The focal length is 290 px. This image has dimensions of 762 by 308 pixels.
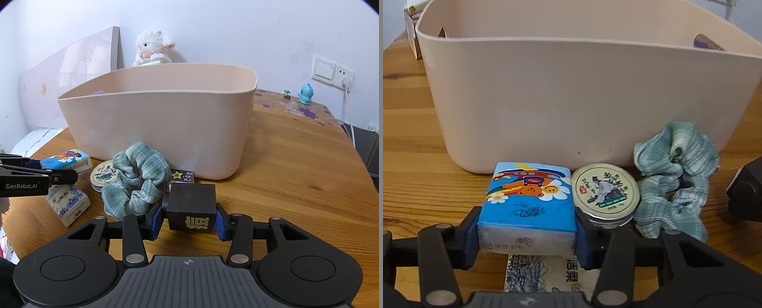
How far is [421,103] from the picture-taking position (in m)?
0.296

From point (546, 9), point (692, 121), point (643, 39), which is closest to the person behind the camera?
point (692, 121)

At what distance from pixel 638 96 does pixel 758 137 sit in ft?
0.813

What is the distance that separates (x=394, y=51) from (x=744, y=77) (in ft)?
1.615

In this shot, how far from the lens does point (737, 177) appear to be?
0.204m

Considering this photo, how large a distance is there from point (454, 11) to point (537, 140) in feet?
0.624

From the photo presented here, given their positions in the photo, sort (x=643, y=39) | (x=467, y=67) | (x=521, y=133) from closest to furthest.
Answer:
(x=467, y=67)
(x=521, y=133)
(x=643, y=39)

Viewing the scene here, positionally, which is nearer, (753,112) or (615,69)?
(615,69)

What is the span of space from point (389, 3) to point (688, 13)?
642 mm

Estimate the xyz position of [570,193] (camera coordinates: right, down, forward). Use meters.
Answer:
(-0.001, 0.020, 0.152)

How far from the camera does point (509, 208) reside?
0.133 meters

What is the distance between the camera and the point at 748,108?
0.380 metres

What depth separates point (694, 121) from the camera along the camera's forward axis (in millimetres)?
218

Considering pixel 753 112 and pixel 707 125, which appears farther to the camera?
pixel 753 112

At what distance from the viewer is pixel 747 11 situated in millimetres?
680

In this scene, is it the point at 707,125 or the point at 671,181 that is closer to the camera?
the point at 671,181

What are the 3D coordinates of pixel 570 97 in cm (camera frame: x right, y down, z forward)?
(-0.1, -3.4, 17.5)

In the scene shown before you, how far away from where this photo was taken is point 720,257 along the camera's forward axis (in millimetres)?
80

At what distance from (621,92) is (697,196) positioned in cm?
10.0

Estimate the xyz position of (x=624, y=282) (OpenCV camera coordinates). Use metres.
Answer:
(0.014, 0.034, 0.071)

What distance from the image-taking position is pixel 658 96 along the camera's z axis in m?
0.188

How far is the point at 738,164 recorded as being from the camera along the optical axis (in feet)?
0.919

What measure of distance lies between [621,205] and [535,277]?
0.078 metres
